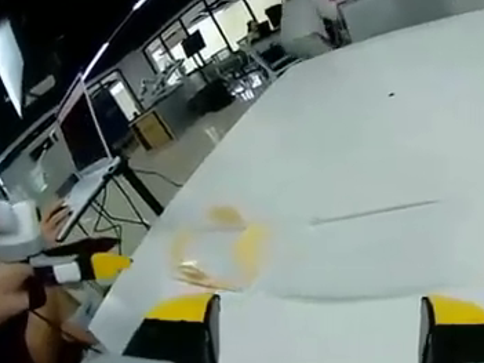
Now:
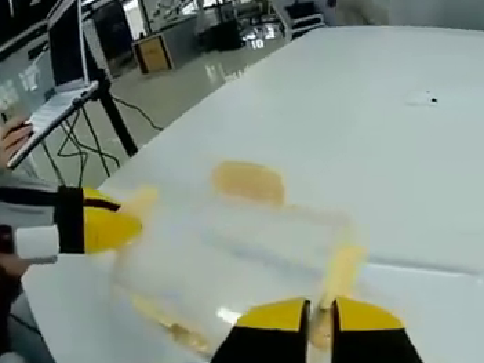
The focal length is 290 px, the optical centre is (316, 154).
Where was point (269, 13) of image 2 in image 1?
[249, 62]
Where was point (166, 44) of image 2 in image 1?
[161, 118]
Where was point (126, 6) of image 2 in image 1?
[112, 90]
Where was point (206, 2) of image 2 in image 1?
[187, 68]
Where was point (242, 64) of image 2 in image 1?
[234, 118]
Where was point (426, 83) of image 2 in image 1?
[386, 82]
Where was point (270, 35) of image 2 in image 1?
[257, 82]
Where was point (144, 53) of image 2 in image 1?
[142, 130]
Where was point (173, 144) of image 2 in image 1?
[197, 190]
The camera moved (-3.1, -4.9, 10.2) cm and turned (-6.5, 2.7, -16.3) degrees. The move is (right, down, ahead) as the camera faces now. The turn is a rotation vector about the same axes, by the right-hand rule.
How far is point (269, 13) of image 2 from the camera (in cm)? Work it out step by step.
In image 1: (249, 62)
Lens distortion: too large to triangulate
Depth ≈ 436.1 cm
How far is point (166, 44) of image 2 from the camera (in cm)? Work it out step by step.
In image 1: (161, 118)
Lens distortion: too large to triangulate
Depth ≈ 359.5 cm
